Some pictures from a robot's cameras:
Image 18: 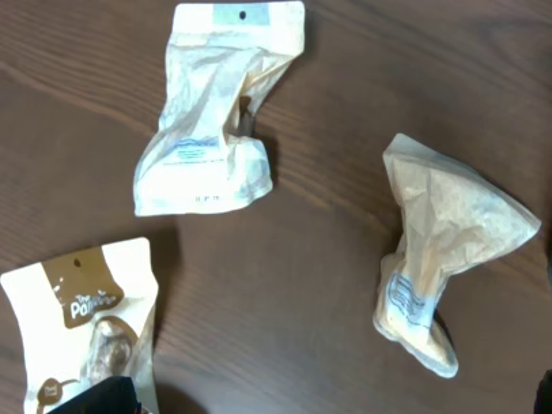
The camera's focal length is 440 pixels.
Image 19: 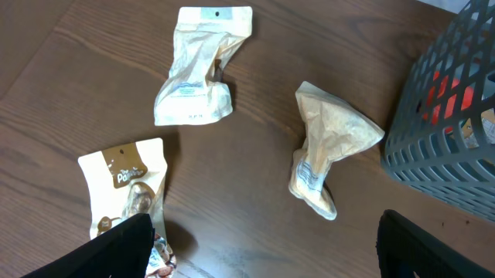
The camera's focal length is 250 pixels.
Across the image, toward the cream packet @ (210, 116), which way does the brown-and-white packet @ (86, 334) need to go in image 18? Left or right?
Right
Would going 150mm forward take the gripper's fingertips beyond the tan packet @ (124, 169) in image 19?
No
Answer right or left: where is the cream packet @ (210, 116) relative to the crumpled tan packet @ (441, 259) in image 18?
Left
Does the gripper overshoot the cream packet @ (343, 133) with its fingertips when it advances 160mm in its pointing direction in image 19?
No
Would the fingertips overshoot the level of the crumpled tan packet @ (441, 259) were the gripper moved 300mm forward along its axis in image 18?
Yes
